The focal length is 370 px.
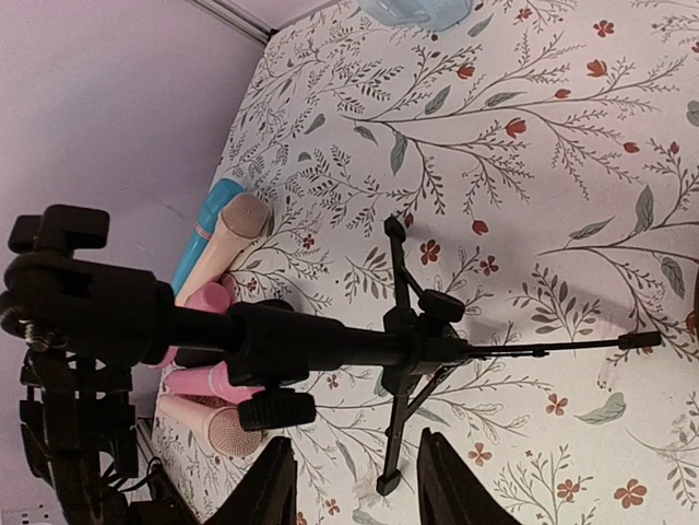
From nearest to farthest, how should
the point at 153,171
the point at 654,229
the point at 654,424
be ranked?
1. the point at 654,424
2. the point at 654,229
3. the point at 153,171

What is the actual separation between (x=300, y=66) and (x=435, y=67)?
0.23 meters

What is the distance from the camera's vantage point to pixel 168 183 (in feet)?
1.79

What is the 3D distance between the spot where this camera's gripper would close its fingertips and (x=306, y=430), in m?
0.21

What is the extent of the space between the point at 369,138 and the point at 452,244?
134 millimetres

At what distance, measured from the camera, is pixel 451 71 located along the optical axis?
27.2cm

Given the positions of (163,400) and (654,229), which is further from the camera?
(163,400)

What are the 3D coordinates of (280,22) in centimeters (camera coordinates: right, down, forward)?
(-12.0, -40.4, 53.6)

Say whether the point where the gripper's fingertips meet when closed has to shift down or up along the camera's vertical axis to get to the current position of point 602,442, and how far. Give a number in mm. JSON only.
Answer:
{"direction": "down", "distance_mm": 42}

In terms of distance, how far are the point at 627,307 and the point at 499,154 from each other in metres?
0.13

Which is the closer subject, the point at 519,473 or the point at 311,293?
the point at 519,473

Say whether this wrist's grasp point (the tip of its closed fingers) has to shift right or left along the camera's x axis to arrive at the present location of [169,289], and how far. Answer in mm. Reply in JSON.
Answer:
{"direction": "left", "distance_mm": 43}

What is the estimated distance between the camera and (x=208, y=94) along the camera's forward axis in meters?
0.56

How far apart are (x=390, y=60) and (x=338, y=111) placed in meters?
0.07

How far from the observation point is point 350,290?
29.1 cm

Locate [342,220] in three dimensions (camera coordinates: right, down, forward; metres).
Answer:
(-0.007, -0.034, 0.315)

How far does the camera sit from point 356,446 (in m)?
0.25

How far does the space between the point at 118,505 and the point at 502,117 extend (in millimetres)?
568

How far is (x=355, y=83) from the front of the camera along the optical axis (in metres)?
0.35

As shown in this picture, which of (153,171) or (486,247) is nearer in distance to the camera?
(486,247)

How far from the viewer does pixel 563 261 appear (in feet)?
0.62

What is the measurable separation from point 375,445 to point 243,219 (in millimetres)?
244

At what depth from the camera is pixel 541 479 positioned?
6.41 inches

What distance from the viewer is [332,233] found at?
320 mm

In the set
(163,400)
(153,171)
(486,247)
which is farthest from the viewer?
(153,171)

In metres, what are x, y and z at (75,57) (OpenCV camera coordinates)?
(-0.409, -0.302, 0.390)

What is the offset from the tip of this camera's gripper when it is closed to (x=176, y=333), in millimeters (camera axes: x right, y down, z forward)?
(-42, -35, -13)
